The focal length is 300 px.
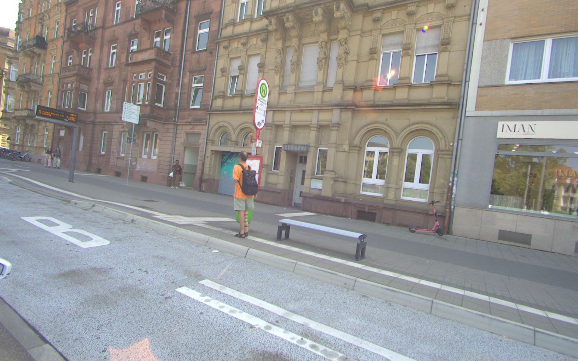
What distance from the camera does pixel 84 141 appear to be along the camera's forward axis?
85.4 feet

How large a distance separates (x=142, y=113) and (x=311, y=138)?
1248cm

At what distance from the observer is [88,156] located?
25565mm

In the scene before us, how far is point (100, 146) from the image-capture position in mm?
25303

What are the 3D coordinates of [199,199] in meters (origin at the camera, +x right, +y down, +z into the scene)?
(-4.37, 0.48, 14.28)

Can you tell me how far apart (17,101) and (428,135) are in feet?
148

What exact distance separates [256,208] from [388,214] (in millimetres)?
7696

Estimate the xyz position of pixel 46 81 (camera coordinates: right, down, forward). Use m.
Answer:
(-25.58, -10.74, 31.11)

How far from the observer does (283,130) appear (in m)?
15.5

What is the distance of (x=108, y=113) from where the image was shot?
24.6 meters

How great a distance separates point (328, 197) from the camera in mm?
13376

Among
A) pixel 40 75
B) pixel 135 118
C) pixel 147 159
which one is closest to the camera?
pixel 135 118

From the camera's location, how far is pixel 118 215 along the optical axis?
7487mm

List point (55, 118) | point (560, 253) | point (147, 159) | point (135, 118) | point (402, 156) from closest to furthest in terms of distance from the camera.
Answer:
point (560, 253), point (402, 156), point (55, 118), point (135, 118), point (147, 159)

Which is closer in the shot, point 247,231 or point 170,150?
point 247,231

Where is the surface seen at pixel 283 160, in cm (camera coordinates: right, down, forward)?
(-34, -137, 1489)

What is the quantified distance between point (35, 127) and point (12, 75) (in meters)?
10.1

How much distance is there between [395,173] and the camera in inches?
489

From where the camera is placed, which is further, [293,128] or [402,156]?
[293,128]

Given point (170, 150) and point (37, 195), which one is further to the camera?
point (170, 150)

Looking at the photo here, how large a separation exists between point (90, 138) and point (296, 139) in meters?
20.5

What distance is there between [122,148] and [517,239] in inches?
1013

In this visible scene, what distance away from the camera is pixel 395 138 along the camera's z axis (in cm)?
1240
